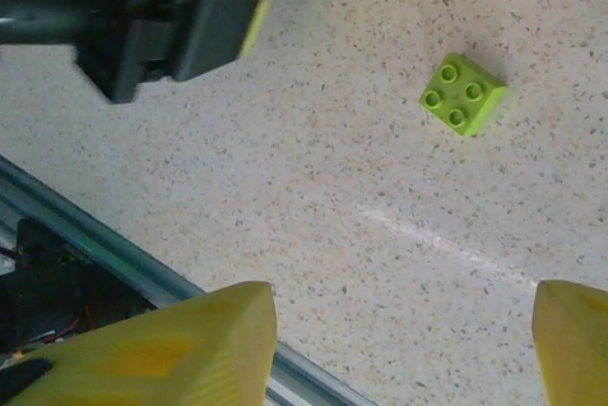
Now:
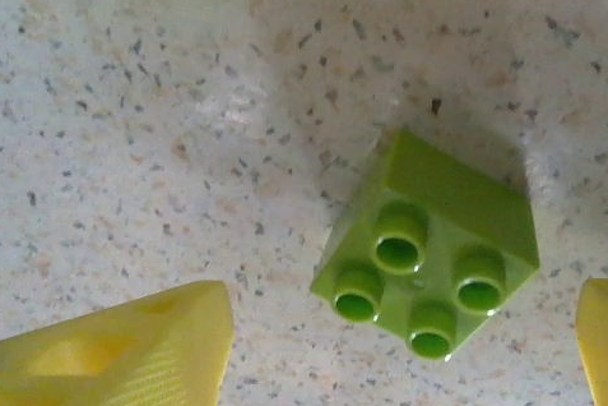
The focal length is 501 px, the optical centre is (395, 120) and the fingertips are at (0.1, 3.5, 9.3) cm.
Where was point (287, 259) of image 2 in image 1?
[412, 117]
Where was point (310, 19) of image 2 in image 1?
[437, 13]
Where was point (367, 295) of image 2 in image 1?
[436, 93]
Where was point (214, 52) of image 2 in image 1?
[404, 25]
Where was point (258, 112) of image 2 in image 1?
[414, 48]
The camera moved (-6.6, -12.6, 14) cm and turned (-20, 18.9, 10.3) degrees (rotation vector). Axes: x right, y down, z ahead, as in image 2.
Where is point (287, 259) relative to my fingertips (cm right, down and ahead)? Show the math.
Match in image 1: (412, 117)
Lens distortion: small
With the camera's turn undone = (412, 117) rotated by (20, -18.9, -10.3) degrees = (218, -58)
Disparity in y = -58 - 259 = -317 px
Pixels from centre = -58 - 120 = -178 px
Depth = (focal length × move down - pixels from centre × move ahead) / disparity = (501 × (-12.6) - (-178) × 14) / (-317) = (-6312.6 - (-2492)) / (-317) = -3820.6 / (-317) = 12.1 cm
Right of the camera = (x - centre x) × depth / focal length = (287 - 395) × 12.1 / 501 = -2.6 cm
Down from the camera = (y - centre y) × depth / focal length = (259 - 120) × 12.1 / 501 = 3.4 cm
Offset = (right, down, depth) - fingertips = (-2.6, 3.4, 12.1) - (0.1, 3.5, 9.3) = (-2.7, -0.1, 2.8) cm
Is that point where the fingertips would close? no
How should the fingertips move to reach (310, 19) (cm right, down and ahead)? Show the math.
Match in image 1: (437, 13)
Lens distortion: small
With the camera's turn undone = (437, 13) rotated by (20, -18.9, -10.3) degrees = (219, -193)
Disparity in y = -193 - 19 = -212 px
Pixels from centre = -193 - 120 = -313 px
Depth = (focal length × move down - pixels from centre × move ahead) / disparity = (501 × (-12.6) - (-313) × 14) / (-212) = (-6312.6 - (-4382)) / (-212) = -1930.6 / (-212) = 9.1 cm
Right of the camera = (x - centre x) × depth / focal length = (310 - 395) × 9.1 / 501 = -1.5 cm
Down from the camera = (y - centre y) × depth / focal length = (19 - 120) × 9.1 / 501 = -1.8 cm
Offset = (right, down, depth) - fingertips = (-1.5, -1.8, 9.1) - (0.1, 3.5, 9.3) = (-1.6, -5.3, -0.2) cm
Is that point where the fingertips would close? no
